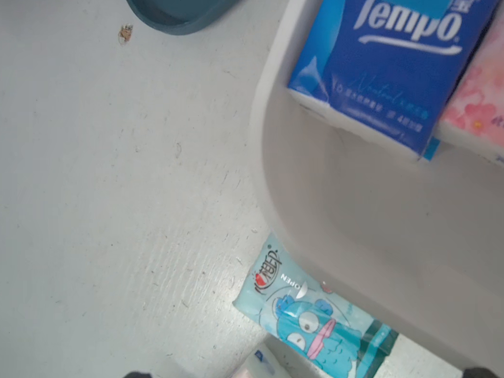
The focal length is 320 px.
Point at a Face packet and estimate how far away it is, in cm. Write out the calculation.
Pixel: (306, 315)
Opposite edges: (251, 268), (379, 365)
Apparent span = sqrt((379 - 251)**2 + (365 - 268)**2) = 161 px
Physical span ~ 7.6 cm
Distance = focal length * physical span / apparent span = 320 * 7.6 / 161 = 15.1 cm
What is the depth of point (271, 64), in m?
0.12
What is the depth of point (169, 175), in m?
0.19
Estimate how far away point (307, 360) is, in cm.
17.1
